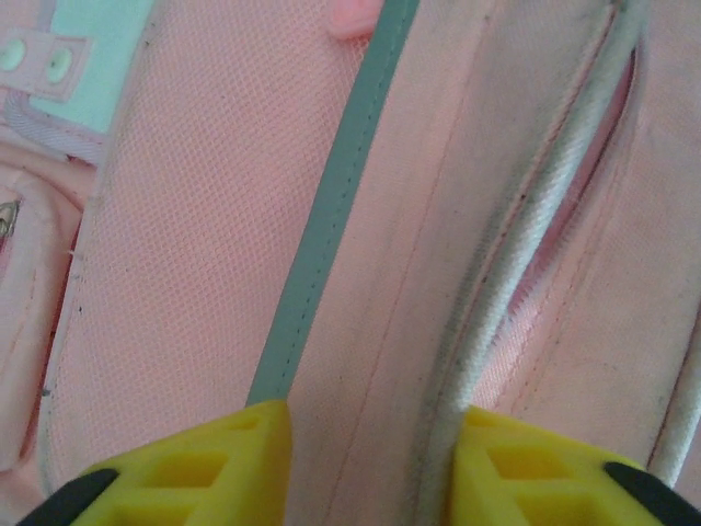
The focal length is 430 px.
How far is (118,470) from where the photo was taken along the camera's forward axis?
6.4 cm

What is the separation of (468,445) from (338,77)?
97 millimetres

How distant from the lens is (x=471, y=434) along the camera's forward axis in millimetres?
73

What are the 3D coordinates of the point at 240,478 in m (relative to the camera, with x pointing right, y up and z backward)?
(-0.016, -0.032, -0.062)

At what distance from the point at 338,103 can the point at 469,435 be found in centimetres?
9.0

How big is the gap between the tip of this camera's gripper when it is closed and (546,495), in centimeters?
4.4

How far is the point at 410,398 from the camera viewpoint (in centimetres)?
8.5

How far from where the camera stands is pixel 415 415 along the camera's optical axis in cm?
8.3

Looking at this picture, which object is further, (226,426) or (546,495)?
(226,426)

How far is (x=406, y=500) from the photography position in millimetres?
82

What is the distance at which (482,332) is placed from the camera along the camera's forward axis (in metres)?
0.08

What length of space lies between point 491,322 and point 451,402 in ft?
0.05

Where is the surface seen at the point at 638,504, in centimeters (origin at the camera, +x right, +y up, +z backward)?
(3.6, -3.1, -5.4)

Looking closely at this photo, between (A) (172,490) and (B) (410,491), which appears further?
(B) (410,491)

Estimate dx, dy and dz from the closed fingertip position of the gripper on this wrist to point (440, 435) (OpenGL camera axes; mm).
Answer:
(15, 3, 15)

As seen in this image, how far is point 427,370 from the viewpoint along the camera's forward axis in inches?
3.27

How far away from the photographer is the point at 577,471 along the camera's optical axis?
0.06m

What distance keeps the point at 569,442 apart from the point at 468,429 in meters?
0.02

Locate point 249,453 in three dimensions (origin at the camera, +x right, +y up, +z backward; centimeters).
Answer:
(-1.6, -3.1, -6.9)

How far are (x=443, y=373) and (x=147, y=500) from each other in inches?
2.01

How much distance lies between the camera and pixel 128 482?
6.1 centimetres

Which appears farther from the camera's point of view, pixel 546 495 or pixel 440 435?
pixel 440 435

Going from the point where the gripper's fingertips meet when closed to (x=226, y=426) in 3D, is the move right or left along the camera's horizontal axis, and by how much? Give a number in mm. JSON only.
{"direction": "left", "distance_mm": 25}
